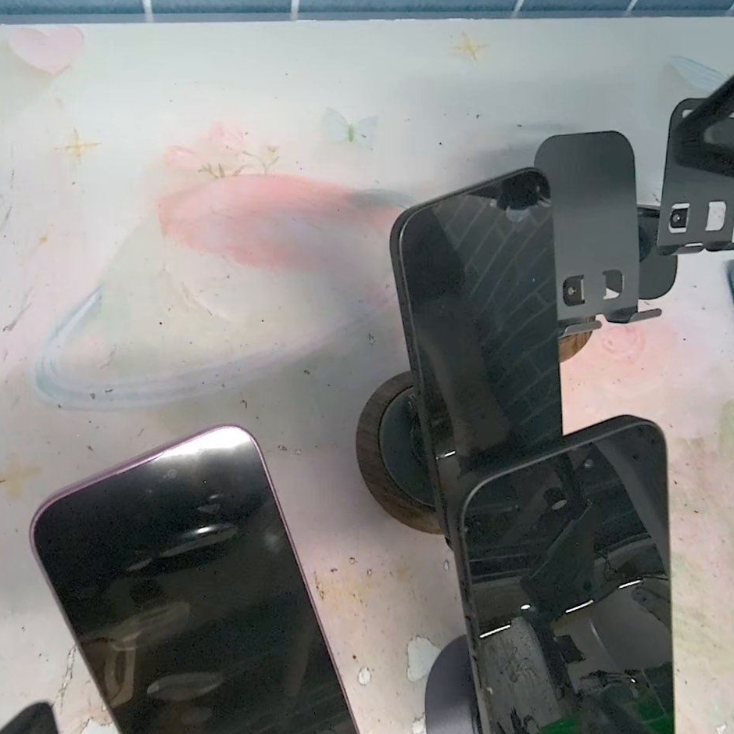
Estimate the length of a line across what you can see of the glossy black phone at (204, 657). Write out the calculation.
Actual span ~ 7.0 cm
Endpoints: (102, 693), (316, 618)
Span in pixels = sqrt((316 - 102)**2 + (693 - 618)**2) = 227 px
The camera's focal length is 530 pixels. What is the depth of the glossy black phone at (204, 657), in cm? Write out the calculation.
Depth = focal length * actual span / span in pixels = 530 * 7.0 / 227 = 16.3 cm
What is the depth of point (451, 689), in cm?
27.0
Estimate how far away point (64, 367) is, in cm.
30.7
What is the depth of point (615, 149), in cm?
29.6
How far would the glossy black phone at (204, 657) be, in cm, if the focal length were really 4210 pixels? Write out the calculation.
Depth = focal length * actual span / span in pixels = 4210 * 7.0 / 227 = 129.8 cm
